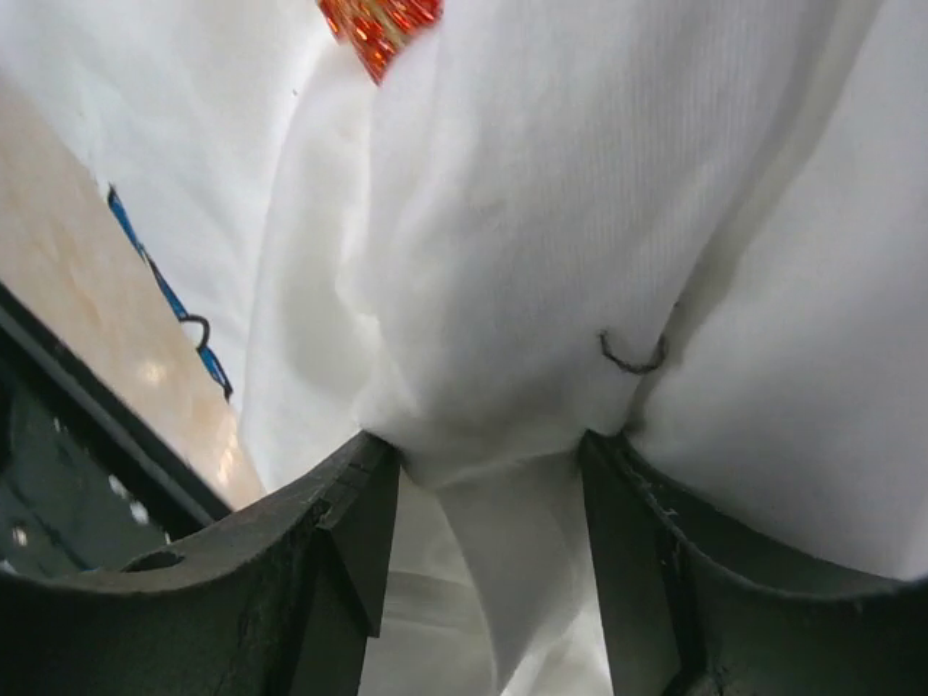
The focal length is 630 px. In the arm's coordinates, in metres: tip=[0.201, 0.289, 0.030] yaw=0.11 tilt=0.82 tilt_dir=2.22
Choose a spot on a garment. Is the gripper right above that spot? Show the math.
Garment: at (790, 181)
Going straight down, the gripper lands at: (486, 438)
Gap right in the image ≈ 0.061 m
Gap up in the image ≈ 0.058 m
Image right, in the arm's axes = (cos(yaw), sin(yaw)) = (cos(0.11), sin(0.11)) = (0.994, 0.110)
Image up, in the arm's axes = (-sin(yaw), cos(yaw)) = (-0.110, 0.994)
Move = gap right * image right + gap up * image up = 0.061 * (0.994, 0.110) + 0.058 * (-0.110, 0.994) = (0.054, 0.064) m
Target = tip + move = (0.201, 0.289) + (0.054, 0.064) = (0.255, 0.353) m
Distance to move = sqrt(0.054^2 + 0.064^2) = 0.084 m
Lined up (within 0.02 m)? 0.084 >= 0.02, so no
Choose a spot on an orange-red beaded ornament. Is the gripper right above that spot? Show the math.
Orange-red beaded ornament: at (377, 28)
Going straight down, the gripper lands at: (486, 438)
Gap right in the image ≈ -0.019 m
Gap up in the image ≈ 0.090 m
Image right, in the arm's axes = (cos(yaw), sin(yaw)) = (cos(0.11), sin(0.11)) = (0.994, 0.110)
Image up, in the arm's axes = (-sin(yaw), cos(yaw)) = (-0.110, 0.994)
Move = gap right * image right + gap up * image up = -0.019 * (0.994, 0.110) + 0.090 * (-0.110, 0.994) = (-0.029, 0.087) m
Target = tip + move = (0.201, 0.289) + (-0.029, 0.087) = (0.172, 0.376) m
Distance to move = sqrt((-0.029)^2 + 0.087^2) = 0.092 m
Lined up (within 0.02 m)? 0.092 >= 0.02, so no
